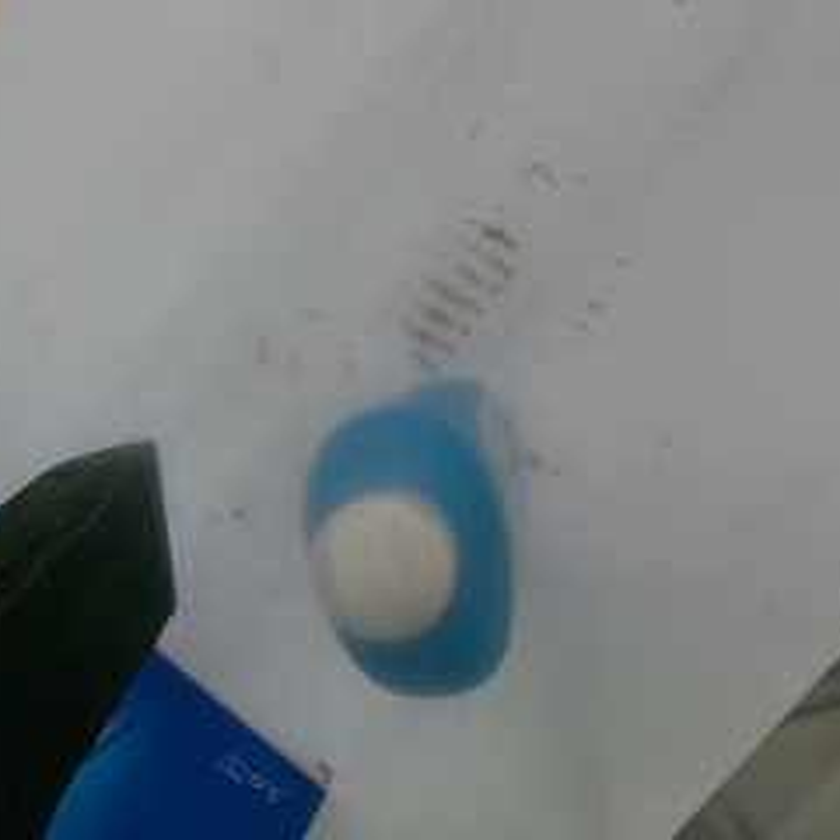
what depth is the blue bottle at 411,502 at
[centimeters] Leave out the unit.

17.3

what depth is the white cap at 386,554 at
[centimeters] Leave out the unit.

16.2

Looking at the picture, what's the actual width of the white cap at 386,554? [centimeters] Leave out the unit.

3.2

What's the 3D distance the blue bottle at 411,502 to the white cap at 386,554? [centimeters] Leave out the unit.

1.6

